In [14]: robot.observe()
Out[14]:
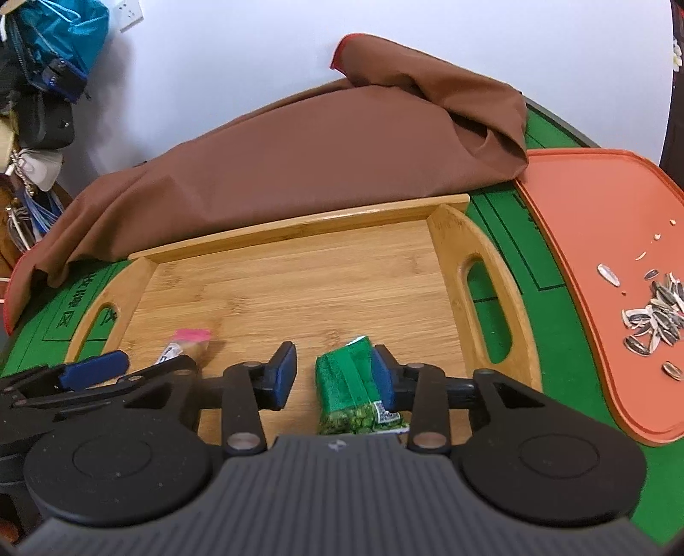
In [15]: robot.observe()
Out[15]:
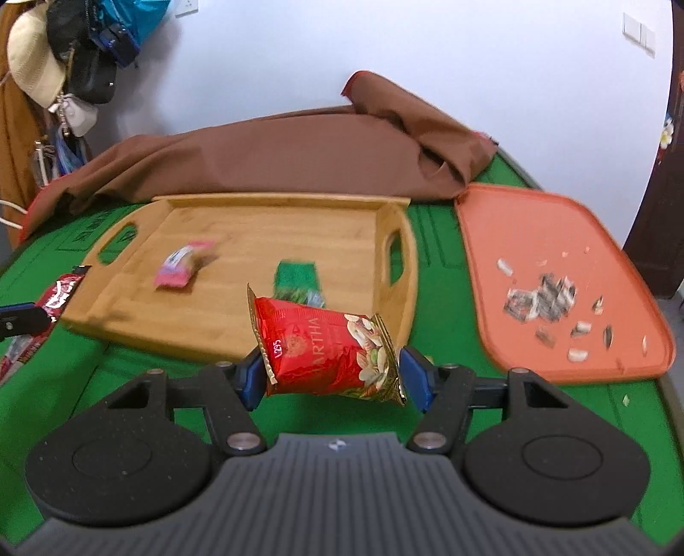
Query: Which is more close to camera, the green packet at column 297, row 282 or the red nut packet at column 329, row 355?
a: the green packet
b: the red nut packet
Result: b
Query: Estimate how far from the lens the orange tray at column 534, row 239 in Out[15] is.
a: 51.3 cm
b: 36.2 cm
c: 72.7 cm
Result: b
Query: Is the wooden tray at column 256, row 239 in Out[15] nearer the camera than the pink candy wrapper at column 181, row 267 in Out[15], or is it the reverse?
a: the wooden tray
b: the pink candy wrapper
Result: b
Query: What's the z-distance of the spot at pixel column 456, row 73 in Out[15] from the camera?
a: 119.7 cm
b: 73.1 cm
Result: b
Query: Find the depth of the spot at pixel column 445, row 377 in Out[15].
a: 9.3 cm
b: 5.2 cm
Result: a
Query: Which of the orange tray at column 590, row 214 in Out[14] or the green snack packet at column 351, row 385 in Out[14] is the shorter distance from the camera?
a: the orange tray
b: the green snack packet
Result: b
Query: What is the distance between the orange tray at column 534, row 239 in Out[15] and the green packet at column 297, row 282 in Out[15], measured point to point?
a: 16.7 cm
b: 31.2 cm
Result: b
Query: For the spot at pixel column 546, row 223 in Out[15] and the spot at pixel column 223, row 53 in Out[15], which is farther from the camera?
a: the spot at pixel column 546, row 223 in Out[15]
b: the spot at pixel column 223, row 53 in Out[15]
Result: b
